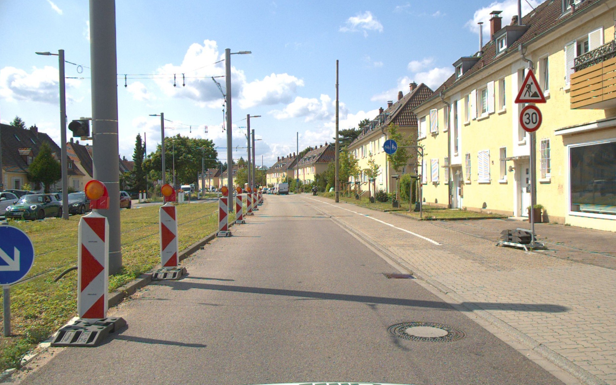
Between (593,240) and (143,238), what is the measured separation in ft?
43.3

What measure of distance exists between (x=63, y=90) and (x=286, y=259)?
71.8ft

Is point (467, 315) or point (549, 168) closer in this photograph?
point (467, 315)

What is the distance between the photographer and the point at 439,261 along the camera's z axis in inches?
410

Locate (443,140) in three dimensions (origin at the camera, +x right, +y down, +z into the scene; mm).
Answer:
(8007, -2951, 30726)

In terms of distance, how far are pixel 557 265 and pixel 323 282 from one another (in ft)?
14.4

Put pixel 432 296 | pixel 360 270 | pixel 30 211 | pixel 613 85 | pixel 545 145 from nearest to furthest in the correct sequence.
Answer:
pixel 432 296, pixel 360 270, pixel 613 85, pixel 545 145, pixel 30 211

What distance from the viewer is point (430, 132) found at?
32.4m

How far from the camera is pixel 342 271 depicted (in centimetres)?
964

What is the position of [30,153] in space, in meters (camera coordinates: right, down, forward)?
(-34.55, -4.66, 65.15)

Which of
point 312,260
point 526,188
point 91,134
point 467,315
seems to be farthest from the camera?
point 526,188

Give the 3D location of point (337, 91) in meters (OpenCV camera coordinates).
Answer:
(2.61, -8.53, 46.20)

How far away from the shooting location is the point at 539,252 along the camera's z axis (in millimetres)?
11116

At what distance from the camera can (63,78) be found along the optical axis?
91.4ft

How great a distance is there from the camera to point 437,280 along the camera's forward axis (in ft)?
27.9

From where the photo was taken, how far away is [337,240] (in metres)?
15.1

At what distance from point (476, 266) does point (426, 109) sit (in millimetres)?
25688

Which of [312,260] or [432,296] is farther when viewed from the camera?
[312,260]

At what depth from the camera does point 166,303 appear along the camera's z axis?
6.85m

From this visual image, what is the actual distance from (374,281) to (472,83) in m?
19.7

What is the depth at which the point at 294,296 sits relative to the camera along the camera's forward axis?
7313 mm

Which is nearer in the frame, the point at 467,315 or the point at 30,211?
the point at 467,315

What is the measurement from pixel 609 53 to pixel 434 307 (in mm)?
10256
